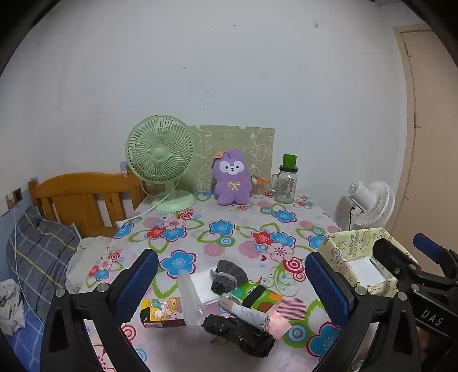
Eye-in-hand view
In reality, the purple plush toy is 12.8 cm wide.
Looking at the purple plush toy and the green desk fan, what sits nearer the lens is the green desk fan.
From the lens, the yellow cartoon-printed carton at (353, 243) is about 31.4 cm away.
